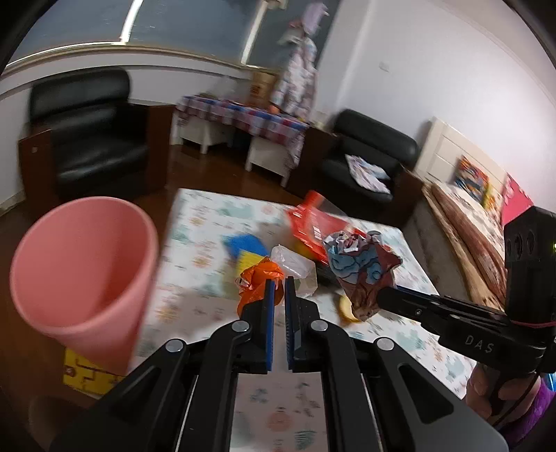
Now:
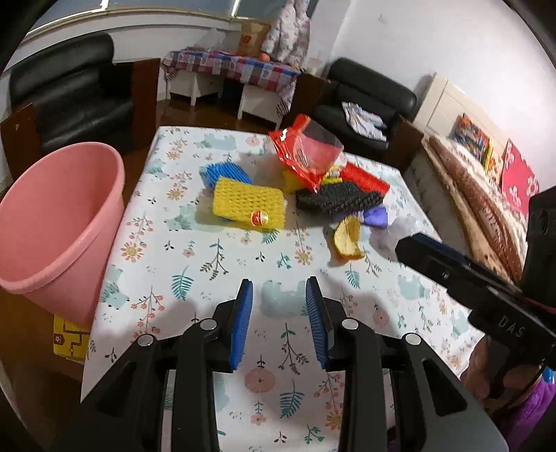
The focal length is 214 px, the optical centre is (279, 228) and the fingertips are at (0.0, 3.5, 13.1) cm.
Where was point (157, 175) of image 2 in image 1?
[183, 241]
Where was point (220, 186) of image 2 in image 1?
[243, 260]
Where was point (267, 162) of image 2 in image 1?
[283, 233]
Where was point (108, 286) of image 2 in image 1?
[145, 343]
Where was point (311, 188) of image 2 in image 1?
[322, 261]
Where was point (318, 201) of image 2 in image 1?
[328, 273]
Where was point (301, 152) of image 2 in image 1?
[313, 227]
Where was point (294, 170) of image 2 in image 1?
[308, 245]
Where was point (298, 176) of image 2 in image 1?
[311, 250]
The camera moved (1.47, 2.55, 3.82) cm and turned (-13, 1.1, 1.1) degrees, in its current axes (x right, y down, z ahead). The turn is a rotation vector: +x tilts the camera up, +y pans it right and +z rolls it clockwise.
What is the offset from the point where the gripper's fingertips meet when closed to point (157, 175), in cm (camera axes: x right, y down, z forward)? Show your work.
In image 1: (183, 241)
Lens distortion: too large to triangulate
Estimated depth ≈ 22.9 cm
Right of the camera ≈ -15.2 cm
Down from the camera ≈ -6.6 cm
Offset = (right, down, depth) − fingertips = (-15.2, -6.6, 22.9) − (0.0, 3.5, 13.1) = (-15.2, -10.1, 9.8) cm
Between the fingers? no
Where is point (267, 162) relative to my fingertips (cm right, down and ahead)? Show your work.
In image 1: (283, 233)
Lens distortion: too large to triangulate
Estimated depth ≈ 31.9 cm
Right of the camera ≈ -1.9 cm
Down from the camera ≈ -10.3 cm
Offset = (right, down, depth) − fingertips = (-1.9, -10.3, 31.9) − (0.0, 3.5, 13.1) = (-1.9, -13.8, 18.8) cm
Between the fingers? no
